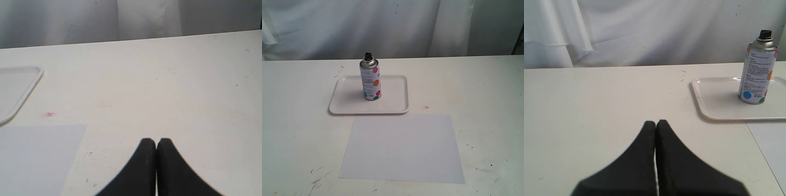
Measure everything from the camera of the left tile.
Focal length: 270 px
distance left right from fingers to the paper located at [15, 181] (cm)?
16.6 cm left.
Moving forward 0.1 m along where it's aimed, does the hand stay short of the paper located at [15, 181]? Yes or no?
Yes.
